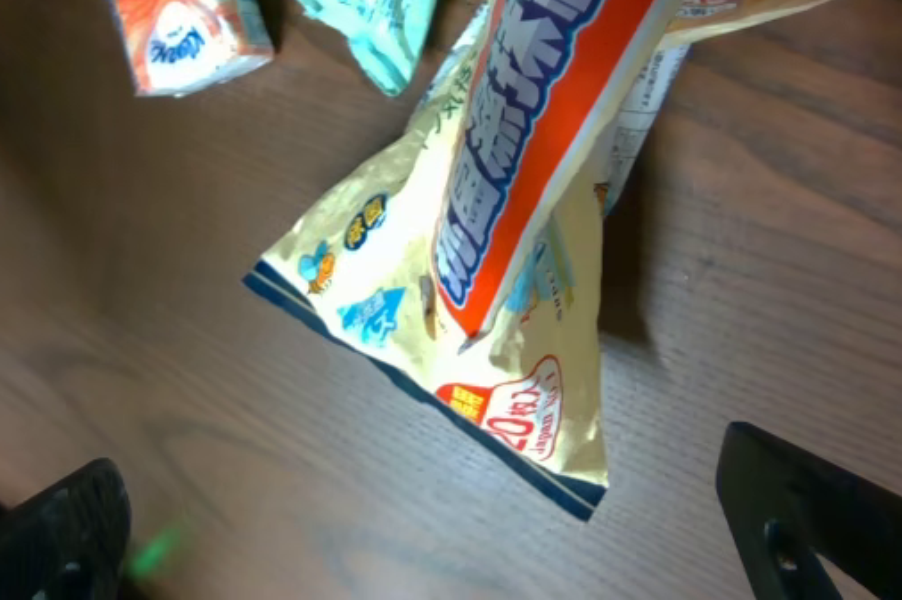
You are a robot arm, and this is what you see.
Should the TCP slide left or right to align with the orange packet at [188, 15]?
left
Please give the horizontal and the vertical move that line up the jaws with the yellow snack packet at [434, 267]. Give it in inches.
right: 0.3 inches; up: 0.6 inches
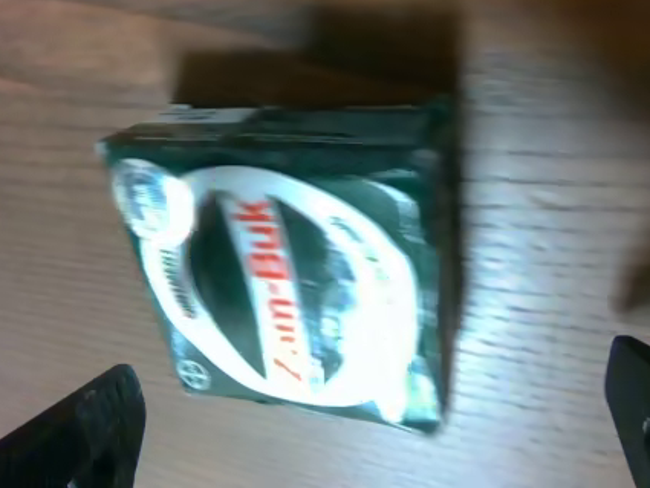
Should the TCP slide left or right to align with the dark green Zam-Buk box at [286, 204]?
left
